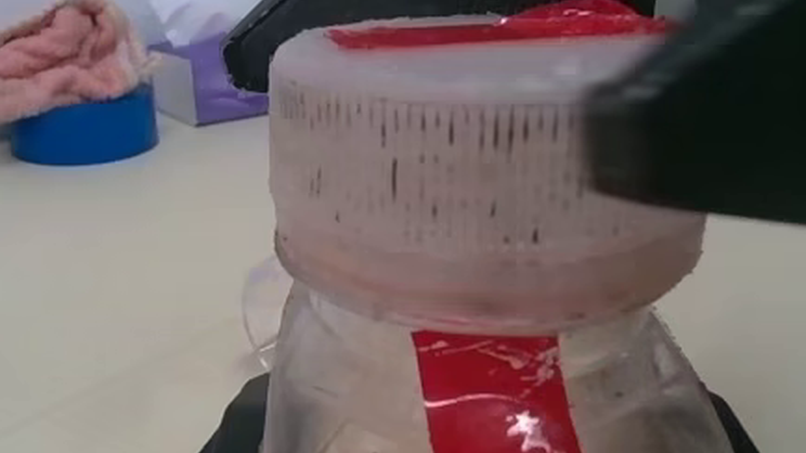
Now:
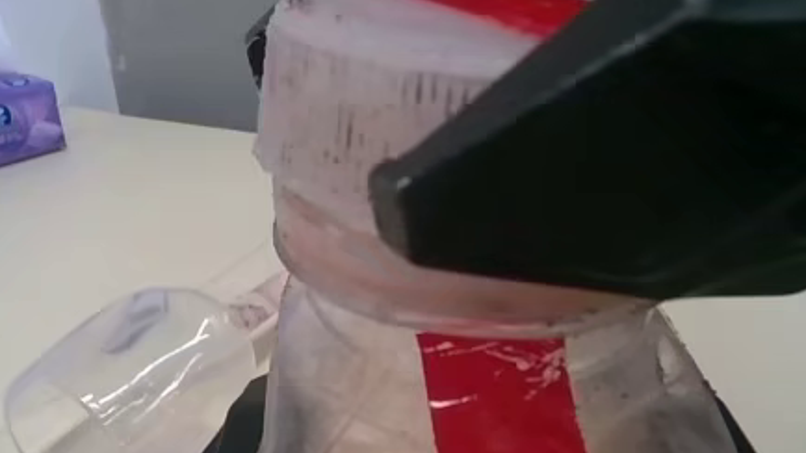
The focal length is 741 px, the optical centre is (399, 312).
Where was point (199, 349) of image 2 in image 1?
hidden
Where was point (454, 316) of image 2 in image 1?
moved
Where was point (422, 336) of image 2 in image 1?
moved
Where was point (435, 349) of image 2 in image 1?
moved
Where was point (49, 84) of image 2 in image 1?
hidden
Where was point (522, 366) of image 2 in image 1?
moved
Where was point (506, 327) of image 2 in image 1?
moved
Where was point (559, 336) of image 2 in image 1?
moved
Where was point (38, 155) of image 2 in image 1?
hidden
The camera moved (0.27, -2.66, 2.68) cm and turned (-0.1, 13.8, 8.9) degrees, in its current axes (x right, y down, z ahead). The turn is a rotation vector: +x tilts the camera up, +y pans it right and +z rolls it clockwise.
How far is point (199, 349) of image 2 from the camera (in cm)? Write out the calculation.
Match in image 1: hidden, so can't triangulate
Depth by eye ~ 30.6 cm
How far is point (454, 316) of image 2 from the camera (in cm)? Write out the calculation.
Match in image 1: it moved, so can't triangulate
Depth by eye ~ 5.8 cm
